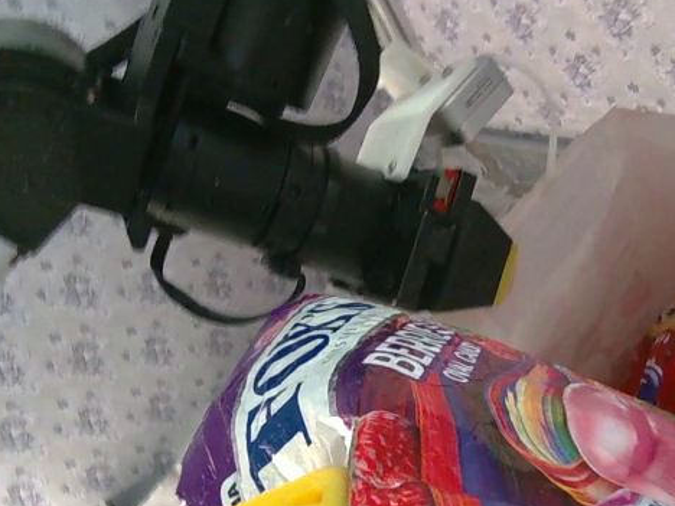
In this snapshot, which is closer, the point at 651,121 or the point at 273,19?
the point at 273,19

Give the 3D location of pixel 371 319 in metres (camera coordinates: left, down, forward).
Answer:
(-0.007, 0.014, 0.121)

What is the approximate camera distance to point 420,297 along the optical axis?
27.1 centimetres

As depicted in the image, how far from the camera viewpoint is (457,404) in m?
0.090

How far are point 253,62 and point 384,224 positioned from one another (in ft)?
0.300

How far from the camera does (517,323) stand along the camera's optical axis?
327 mm

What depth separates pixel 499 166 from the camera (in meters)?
0.759

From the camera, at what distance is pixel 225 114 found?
0.754 ft

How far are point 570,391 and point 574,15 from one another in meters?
0.597

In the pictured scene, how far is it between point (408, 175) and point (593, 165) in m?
0.139

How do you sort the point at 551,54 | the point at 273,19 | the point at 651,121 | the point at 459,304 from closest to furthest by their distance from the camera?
1. the point at 273,19
2. the point at 459,304
3. the point at 651,121
4. the point at 551,54

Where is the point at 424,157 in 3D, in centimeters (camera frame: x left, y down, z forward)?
(-4.5, -4.9, 29.2)

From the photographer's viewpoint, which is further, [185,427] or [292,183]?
[185,427]

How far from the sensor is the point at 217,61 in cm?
21.3

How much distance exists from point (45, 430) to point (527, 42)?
72.9 cm

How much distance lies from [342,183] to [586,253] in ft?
0.571

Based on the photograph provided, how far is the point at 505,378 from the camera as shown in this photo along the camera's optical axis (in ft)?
0.327

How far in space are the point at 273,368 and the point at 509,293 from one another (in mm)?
238

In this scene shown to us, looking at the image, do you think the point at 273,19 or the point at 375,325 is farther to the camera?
the point at 273,19

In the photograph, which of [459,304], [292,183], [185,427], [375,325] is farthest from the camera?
[185,427]

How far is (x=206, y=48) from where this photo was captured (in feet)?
0.689

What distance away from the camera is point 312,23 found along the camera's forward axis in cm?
21.4

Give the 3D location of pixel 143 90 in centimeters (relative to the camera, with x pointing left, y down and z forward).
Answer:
(6.8, -5.7, 20.2)
